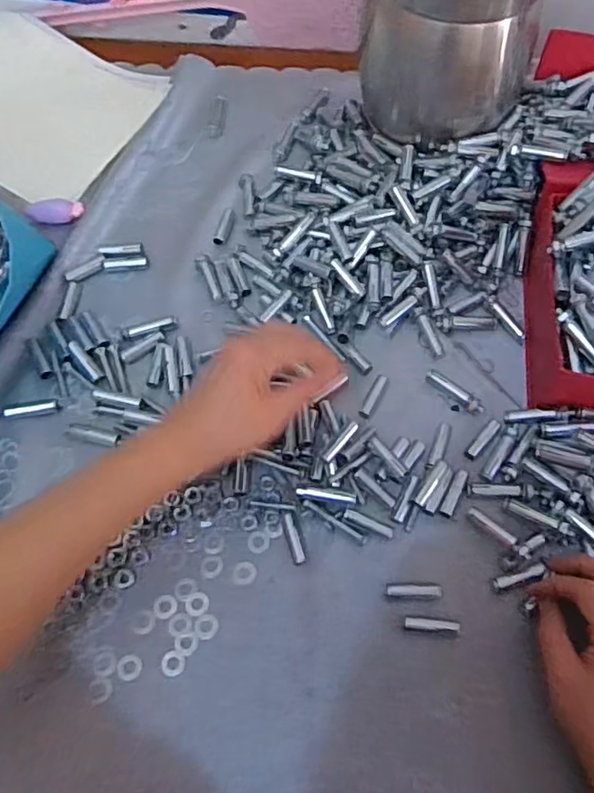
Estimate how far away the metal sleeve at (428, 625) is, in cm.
42.7
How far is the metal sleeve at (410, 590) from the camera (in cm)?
43.9
